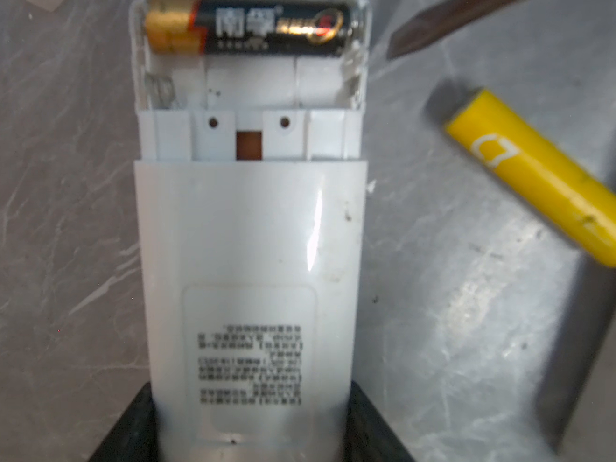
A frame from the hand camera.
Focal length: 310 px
**Question:** Depth-wise, which is further back, pixel (47, 19) or pixel (146, 19)? Use a full sentence.
**Answer:** Between pixel (47, 19) and pixel (146, 19), the one lying at greater depth is pixel (47, 19).

**Question:** Depth-wise, which is further back, pixel (27, 80) or pixel (368, 52)? Use a full sentence.
**Answer:** Between pixel (27, 80) and pixel (368, 52), the one lying at greater depth is pixel (27, 80).

**Question:** Estimate the camera's range to pixel (553, 19). Use a full sentence.
**Answer:** The estimated depth of pixel (553, 19) from the camera is 7.3 centimetres.

**Question:** Work out how far pixel (146, 19) is from pixel (47, 19). Use a full sentence.
**Answer:** In the real scene, pixel (146, 19) and pixel (47, 19) are separated by 6.3 centimetres, point to point.

